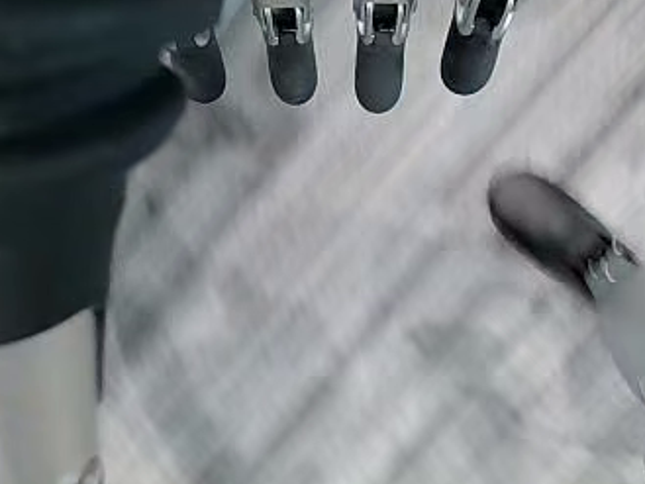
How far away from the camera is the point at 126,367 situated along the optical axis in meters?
0.662

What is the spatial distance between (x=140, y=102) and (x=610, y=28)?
60.5 cm

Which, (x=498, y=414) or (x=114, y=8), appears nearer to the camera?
(x=114, y=8)

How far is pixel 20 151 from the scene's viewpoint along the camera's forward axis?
0.056 m

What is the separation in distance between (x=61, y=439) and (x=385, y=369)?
55.5 cm

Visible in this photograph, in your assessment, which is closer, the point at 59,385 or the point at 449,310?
the point at 59,385

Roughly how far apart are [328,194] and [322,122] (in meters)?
0.071

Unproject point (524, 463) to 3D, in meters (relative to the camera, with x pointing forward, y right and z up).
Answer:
(0.600, 0.196, -0.215)

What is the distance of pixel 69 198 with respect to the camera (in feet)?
0.199

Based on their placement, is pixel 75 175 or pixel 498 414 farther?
pixel 498 414

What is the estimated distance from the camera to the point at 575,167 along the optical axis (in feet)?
1.887

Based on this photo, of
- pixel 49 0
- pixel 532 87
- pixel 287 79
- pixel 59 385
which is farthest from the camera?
pixel 532 87

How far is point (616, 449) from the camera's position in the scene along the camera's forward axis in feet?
1.922

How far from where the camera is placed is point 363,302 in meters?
0.612

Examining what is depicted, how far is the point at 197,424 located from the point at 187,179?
25.6 cm

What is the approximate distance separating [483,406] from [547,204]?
0.672 ft

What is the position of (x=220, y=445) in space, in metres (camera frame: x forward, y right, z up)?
(0.648, -0.107, -0.213)

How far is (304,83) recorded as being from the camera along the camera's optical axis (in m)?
0.186

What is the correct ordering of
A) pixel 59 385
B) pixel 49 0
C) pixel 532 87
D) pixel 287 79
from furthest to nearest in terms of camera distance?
pixel 532 87
pixel 287 79
pixel 59 385
pixel 49 0

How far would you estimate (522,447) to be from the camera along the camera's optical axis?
0.599 metres

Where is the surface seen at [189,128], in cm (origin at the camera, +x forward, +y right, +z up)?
(63.0, -13.5, 11.6)

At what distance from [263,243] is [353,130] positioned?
14.5 centimetres

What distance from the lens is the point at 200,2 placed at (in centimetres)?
6.3
